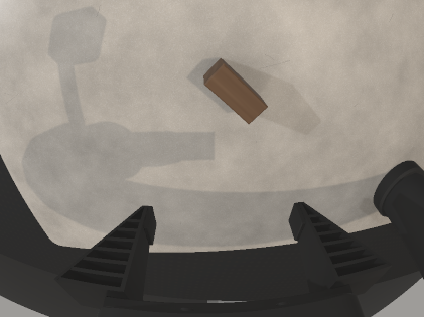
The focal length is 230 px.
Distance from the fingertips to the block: 8.6 cm.
